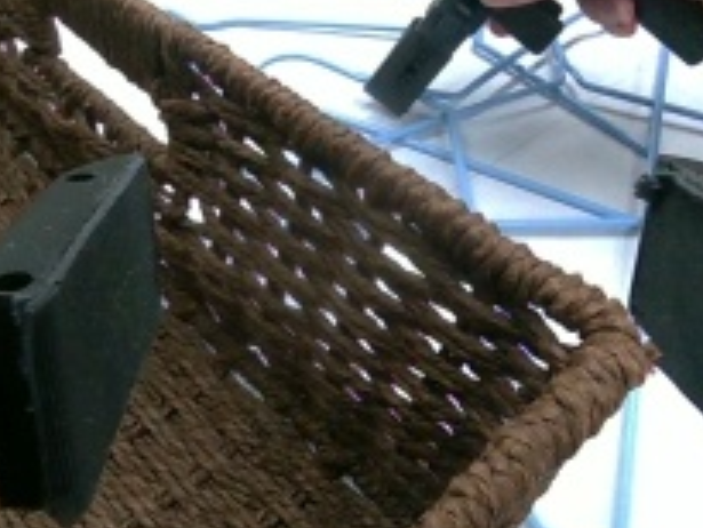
larger camera distance pixel (108, 210) or the basket at (447, 272): basket at (447, 272)
larger camera distance pixel (39, 310) or pixel (327, 327): pixel (327, 327)
larger camera distance pixel (474, 22) or pixel (622, 512): pixel (474, 22)
